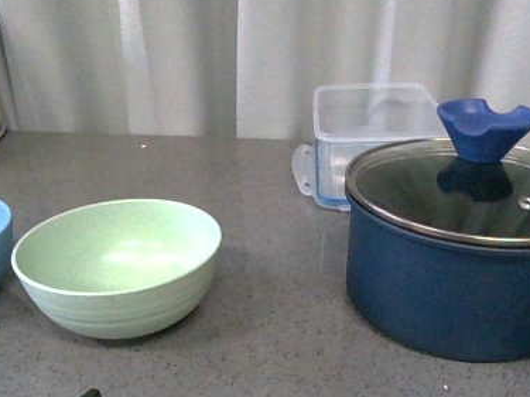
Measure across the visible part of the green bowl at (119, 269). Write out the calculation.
Physical size ≈ 12.4 cm
Edge pixels: (14, 269), (214, 269)
Size in the image = 214 − 14 = 200 px
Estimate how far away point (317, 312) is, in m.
0.399
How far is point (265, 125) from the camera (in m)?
0.745
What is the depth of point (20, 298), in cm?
41.4
